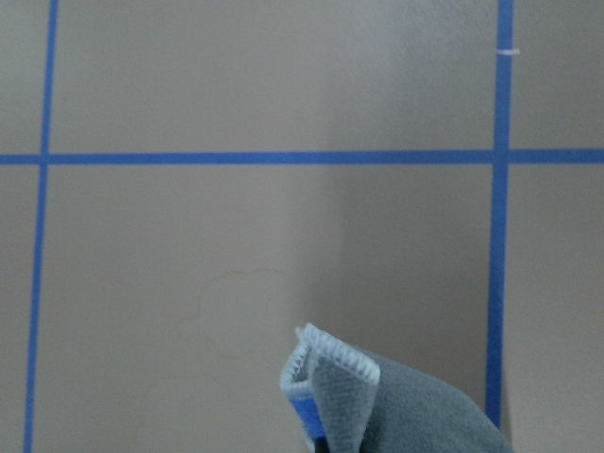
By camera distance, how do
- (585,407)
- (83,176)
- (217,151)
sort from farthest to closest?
(83,176), (217,151), (585,407)

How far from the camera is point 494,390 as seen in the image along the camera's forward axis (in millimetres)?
297

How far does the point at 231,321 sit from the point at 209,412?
0.254ft

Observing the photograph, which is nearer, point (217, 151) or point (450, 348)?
point (450, 348)

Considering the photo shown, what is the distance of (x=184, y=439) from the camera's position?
36.2 cm

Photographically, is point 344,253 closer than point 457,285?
No

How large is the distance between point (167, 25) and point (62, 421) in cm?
36.9

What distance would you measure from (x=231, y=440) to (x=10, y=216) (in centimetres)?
29.9

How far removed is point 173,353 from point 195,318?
0.04 m

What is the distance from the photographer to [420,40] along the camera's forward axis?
1.048 feet

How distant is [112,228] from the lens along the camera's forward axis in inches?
15.33

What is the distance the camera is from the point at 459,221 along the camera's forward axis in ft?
1.01

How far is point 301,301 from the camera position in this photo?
33.8cm

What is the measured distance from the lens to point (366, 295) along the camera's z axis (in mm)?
324

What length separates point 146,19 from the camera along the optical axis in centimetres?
38.7

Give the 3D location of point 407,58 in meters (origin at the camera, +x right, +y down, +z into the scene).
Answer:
(0.077, -0.123, 0.322)

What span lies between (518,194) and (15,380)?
0.47m

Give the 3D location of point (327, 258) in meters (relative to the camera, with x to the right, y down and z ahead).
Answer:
(0.019, 0.025, 0.334)

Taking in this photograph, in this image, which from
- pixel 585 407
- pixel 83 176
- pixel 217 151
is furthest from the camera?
pixel 83 176

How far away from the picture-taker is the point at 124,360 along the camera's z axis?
0.38m

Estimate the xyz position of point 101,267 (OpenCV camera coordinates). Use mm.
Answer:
(-181, 38, 391)

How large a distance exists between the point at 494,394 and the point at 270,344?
164mm

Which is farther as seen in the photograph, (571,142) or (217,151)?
(217,151)
